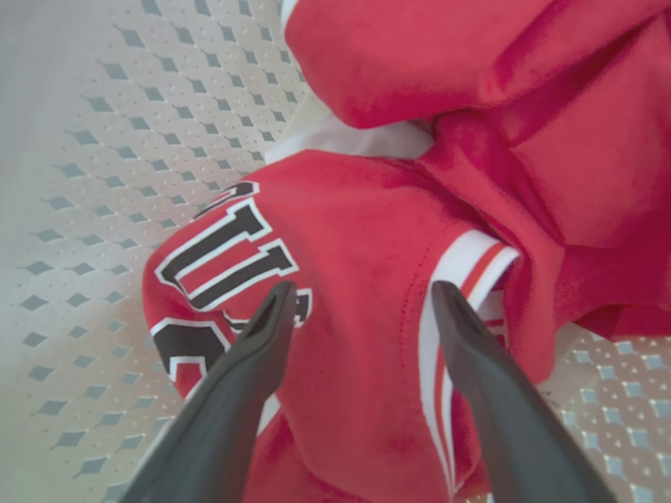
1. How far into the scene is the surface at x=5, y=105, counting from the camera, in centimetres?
11.9 cm, roughly.
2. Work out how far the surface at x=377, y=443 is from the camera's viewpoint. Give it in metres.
It's 0.116 m away.
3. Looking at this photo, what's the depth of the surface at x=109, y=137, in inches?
It's roughly 6.0 in from the lens.
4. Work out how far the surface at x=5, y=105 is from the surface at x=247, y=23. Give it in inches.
About 4.0 in, straight-line.
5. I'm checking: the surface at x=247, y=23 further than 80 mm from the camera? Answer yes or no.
Yes.
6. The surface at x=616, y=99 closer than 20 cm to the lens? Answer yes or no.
Yes.
